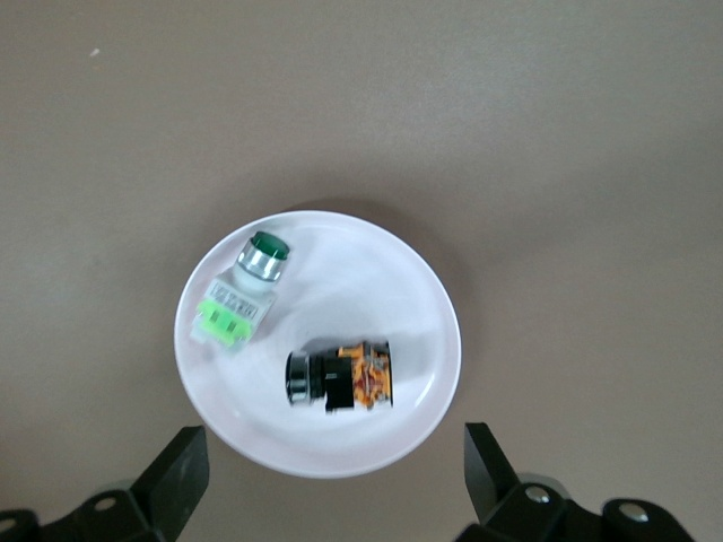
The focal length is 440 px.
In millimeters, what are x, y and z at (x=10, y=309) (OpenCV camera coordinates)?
(-250, 26, 306)

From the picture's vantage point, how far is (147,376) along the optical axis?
1.032ft

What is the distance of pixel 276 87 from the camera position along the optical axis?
0.259 meters

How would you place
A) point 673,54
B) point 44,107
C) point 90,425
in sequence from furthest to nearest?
point 90,425 → point 44,107 → point 673,54

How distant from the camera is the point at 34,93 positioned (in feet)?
0.876

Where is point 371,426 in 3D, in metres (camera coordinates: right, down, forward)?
(0.005, 0.109, 0.309)

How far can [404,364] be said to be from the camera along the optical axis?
0.975 ft

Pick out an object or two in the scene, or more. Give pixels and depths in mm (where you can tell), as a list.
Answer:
- orange switch (338, 377): 271 mm
- small pale plate (373, 272): 281 mm
- small green-and-clear component (240, 299)

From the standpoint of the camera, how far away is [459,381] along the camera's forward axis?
30.1 cm

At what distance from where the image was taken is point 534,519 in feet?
0.312

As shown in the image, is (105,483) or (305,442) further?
(105,483)

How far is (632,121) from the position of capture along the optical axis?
0.827 ft

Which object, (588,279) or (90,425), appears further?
(90,425)

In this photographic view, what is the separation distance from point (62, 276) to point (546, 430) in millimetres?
354

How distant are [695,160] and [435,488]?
277mm

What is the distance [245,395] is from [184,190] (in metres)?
0.147

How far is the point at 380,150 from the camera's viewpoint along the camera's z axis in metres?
0.265

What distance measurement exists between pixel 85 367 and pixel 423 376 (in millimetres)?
244
